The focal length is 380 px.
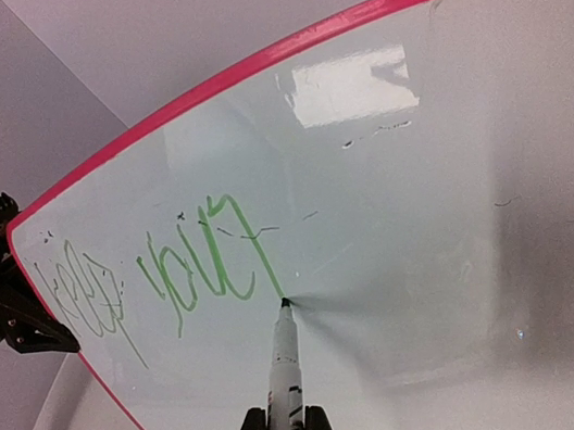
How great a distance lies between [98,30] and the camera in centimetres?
54.3

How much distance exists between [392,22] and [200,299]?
0.133 m

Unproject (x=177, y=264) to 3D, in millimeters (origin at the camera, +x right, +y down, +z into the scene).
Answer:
(-47, 21, 157)

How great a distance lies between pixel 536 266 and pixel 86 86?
0.829 metres

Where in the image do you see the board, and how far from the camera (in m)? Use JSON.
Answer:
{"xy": [436, 189], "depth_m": 0.104}

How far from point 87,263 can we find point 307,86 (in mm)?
154

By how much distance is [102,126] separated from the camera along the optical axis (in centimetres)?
72.8

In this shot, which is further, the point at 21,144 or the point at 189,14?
the point at 21,144

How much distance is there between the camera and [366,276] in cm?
12.6

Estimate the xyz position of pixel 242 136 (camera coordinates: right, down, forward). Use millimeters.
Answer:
(-14, -25, 118)

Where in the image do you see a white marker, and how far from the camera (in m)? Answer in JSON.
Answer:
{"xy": [284, 379], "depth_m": 0.104}

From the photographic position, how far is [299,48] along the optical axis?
99 millimetres

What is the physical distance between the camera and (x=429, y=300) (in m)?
0.121

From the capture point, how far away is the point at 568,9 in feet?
0.223

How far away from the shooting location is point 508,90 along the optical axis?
0.277 feet

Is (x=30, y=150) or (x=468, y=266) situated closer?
(x=468, y=266)

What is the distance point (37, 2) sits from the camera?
0.515 m

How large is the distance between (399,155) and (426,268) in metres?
0.039

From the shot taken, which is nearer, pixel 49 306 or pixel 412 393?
pixel 412 393
